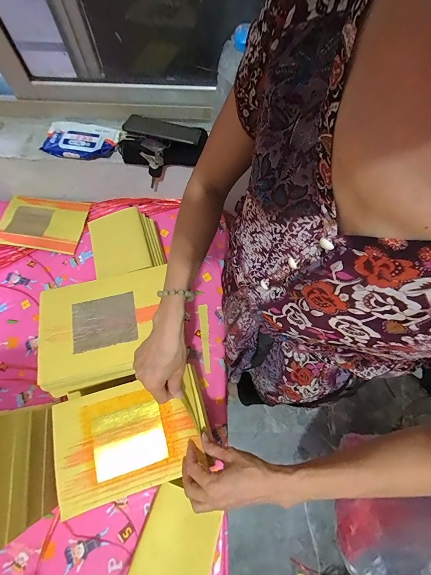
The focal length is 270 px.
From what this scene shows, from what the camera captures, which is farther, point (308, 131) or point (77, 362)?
point (77, 362)

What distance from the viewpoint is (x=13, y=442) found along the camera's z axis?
38.7 cm

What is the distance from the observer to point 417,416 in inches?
46.22

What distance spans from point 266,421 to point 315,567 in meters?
0.516

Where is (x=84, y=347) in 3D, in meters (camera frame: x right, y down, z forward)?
(-0.219, 0.100, 0.446)

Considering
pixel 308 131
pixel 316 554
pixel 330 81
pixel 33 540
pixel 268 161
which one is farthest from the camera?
pixel 316 554

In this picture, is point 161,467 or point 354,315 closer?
point 354,315

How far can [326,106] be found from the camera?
18.8 cm

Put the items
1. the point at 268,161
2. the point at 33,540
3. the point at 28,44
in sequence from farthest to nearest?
the point at 28,44, the point at 33,540, the point at 268,161

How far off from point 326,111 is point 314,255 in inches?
4.29

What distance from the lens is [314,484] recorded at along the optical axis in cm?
32.8

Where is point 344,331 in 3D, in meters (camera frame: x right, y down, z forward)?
(0.113, 0.039, 0.233)

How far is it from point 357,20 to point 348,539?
956mm

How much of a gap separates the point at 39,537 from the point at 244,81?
2.469ft

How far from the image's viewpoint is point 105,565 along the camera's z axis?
459 millimetres

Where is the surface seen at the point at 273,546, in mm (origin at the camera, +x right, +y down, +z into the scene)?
(224, 1006, 1039)

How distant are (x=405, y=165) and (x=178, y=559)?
1.938ft

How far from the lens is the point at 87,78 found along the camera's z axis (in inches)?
23.01

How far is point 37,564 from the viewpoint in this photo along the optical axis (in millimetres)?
456

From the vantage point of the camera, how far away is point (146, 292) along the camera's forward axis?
0.478m

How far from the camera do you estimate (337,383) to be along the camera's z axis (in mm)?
407

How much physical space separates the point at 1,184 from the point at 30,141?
0.591 feet
